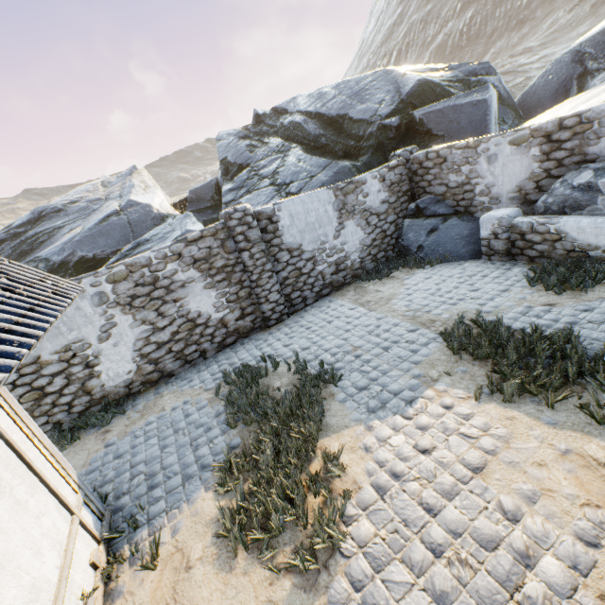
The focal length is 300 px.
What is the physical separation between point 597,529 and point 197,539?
4.02m

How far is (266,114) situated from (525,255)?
15.3 m

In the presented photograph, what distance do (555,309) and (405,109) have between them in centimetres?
1016

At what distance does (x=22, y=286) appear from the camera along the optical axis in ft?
9.66

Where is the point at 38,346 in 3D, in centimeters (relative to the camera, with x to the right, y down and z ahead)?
(-533, 89, 611)

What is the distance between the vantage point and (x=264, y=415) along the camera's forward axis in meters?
5.00

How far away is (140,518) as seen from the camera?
408 centimetres

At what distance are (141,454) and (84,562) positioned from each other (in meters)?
1.94

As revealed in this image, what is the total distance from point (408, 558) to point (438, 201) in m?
9.07

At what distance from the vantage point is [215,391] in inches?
249

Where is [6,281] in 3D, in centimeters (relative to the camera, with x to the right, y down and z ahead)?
(-283, -20, 289)

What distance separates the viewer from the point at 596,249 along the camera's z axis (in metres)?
6.15

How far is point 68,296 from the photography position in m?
3.29

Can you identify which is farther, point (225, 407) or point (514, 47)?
point (514, 47)

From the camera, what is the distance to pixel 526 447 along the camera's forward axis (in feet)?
11.2

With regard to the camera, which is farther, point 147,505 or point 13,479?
point 147,505

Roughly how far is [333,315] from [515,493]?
5285mm

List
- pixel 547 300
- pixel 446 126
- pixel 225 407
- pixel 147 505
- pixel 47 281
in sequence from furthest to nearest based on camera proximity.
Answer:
pixel 446 126
pixel 547 300
pixel 225 407
pixel 147 505
pixel 47 281

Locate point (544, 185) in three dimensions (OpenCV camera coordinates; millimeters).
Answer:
(5686, -2738, 7094)

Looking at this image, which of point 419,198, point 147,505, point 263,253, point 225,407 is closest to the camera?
point 147,505

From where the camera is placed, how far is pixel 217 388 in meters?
6.14

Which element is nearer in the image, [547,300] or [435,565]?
[435,565]

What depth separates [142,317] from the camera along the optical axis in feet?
22.6
